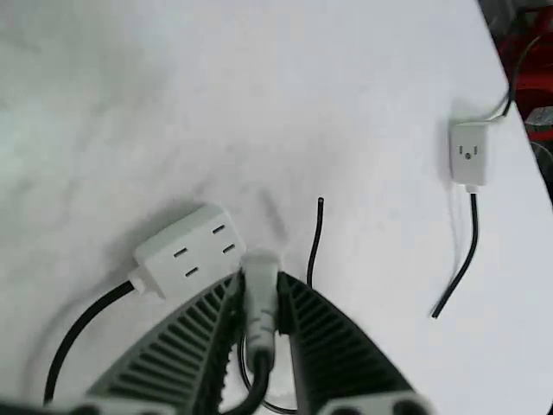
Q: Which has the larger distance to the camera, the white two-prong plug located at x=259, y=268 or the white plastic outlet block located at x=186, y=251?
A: Comparing how far the white two-prong plug located at x=259, y=268 and the white plastic outlet block located at x=186, y=251 are from the camera, the farther is the white plastic outlet block.
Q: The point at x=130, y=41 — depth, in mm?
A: The camera is separated from the point at x=130, y=41 by 192mm.
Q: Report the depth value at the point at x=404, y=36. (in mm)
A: The point at x=404, y=36 appears at a camera distance of 298mm.
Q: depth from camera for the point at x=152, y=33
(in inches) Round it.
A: In this image, the depth of the point at x=152, y=33 is roughly 8in.
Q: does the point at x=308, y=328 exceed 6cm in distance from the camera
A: yes
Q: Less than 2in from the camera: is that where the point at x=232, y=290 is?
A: no
